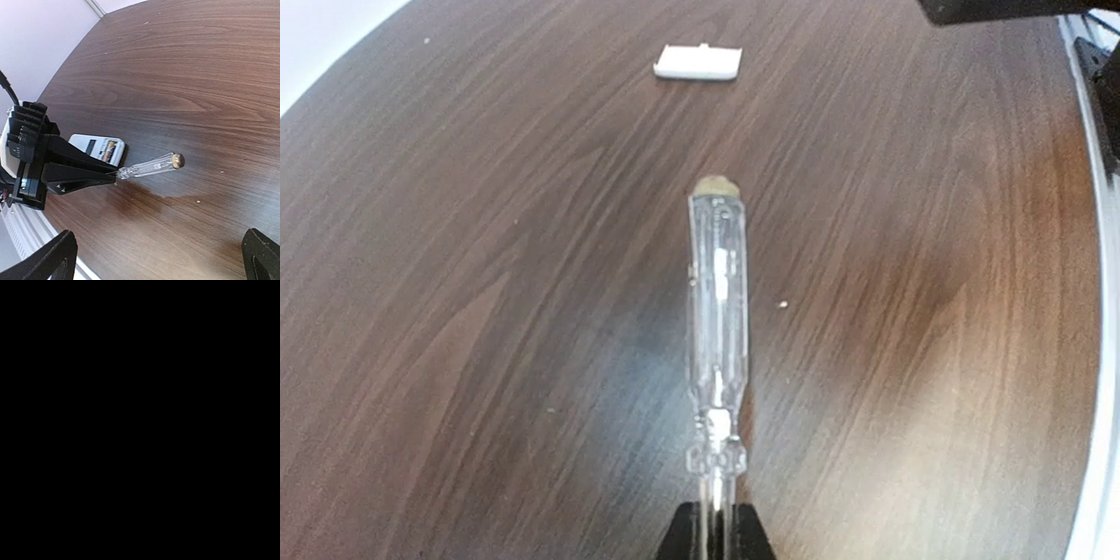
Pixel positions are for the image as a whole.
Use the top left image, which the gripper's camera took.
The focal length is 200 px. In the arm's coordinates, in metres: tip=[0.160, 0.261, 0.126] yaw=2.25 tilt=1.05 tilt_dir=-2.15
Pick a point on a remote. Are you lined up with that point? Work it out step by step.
Remote: pixel (98, 149)
Spot straight below the gripper: (215, 243)
Gap right in the picture ~ -0.156 m
Gap up in the picture ~ 0.144 m
Picture right, in the arm's axes = (cos(yaw), sin(yaw)) = (cos(2.25), sin(2.25)) = (-0.628, 0.778)
Picture up, in the arm's axes = (-sin(yaw), cos(yaw)) = (-0.778, -0.628)
Move = gap right * picture right + gap up * picture up = -0.156 * (-0.628, 0.778) + 0.144 * (-0.778, -0.628) = (-0.014, -0.212) m
New position = tip + move = (0.160, 0.261) + (-0.014, -0.212) = (0.146, 0.049) m
Distance to move = sqrt((-0.014)**2 + (-0.212)**2) = 0.212 m
Lined up (within 0.02 m)? 0.212 >= 0.02, so no
